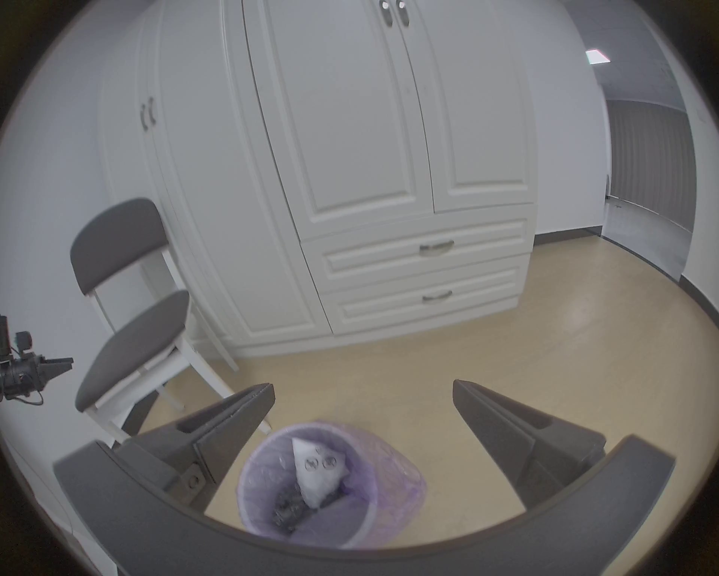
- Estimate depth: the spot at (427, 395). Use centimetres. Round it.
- 52 cm
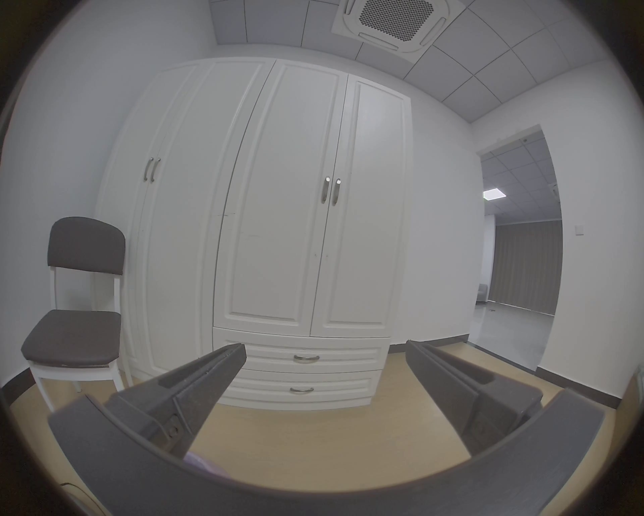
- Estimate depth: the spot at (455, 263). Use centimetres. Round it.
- 152 cm
